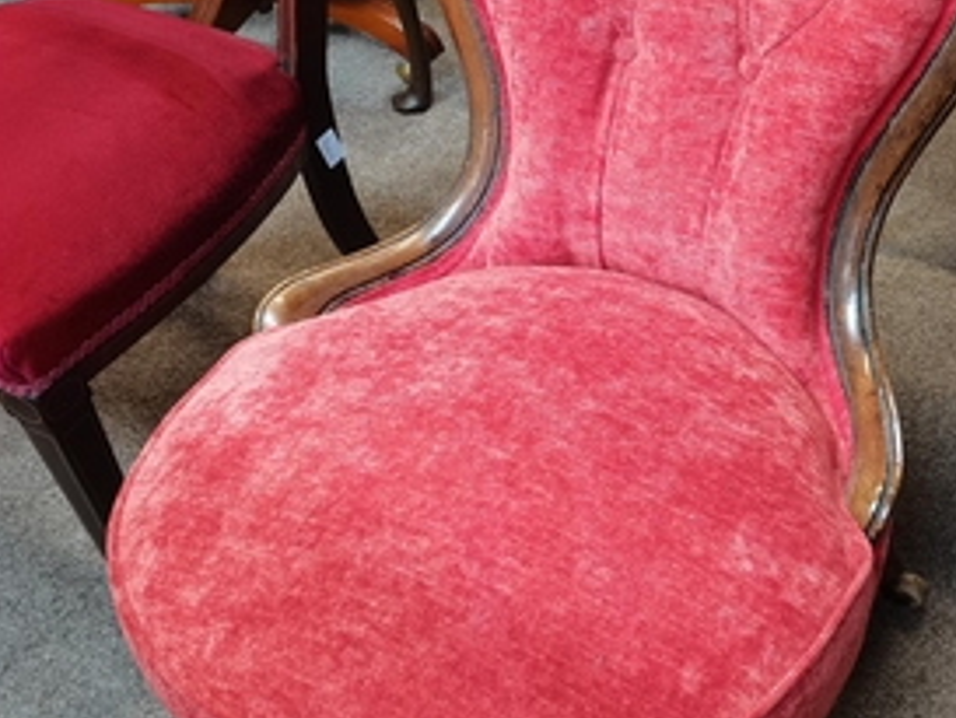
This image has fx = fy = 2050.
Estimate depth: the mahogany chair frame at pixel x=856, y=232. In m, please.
1.503 m
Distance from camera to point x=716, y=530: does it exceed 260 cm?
No
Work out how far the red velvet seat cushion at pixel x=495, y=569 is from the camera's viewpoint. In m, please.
1.338 m
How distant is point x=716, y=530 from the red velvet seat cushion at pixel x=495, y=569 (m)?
0.150 m
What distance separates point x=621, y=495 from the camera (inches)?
54.5 in
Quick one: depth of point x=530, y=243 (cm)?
164.6 cm
